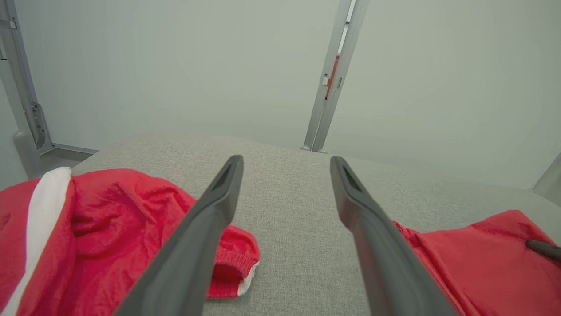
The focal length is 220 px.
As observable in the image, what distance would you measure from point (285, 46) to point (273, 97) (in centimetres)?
16.0

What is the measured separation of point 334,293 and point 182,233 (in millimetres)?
202

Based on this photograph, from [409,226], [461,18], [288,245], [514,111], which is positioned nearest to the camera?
[288,245]

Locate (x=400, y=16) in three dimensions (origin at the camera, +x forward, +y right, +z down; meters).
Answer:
(0.599, 0.345, -0.408)

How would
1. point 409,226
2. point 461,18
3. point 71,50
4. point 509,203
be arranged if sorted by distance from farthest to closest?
point 71,50 → point 461,18 → point 509,203 → point 409,226

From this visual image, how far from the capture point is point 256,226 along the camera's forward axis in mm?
263

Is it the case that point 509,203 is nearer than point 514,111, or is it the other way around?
point 509,203

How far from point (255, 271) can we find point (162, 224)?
100mm

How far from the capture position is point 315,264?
235mm

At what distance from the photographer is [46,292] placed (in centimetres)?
13.7

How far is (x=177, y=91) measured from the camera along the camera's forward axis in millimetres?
710

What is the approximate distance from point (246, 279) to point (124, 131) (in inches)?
32.87

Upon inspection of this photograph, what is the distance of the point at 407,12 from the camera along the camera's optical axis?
593 mm

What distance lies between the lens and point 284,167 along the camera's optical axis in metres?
0.392

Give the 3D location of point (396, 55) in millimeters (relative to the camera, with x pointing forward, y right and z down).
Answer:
(648, 354, -314)

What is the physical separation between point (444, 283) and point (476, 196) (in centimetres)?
33.3

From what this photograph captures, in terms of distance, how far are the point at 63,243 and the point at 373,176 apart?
439 mm

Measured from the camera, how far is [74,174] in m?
0.304

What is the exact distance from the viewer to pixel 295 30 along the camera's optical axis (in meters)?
0.623

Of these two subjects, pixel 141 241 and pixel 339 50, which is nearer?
pixel 141 241

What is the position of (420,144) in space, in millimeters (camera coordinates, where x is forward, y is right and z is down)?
(784, 507, -50)

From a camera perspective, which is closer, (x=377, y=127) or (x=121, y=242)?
(x=121, y=242)

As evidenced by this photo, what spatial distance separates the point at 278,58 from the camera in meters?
0.660
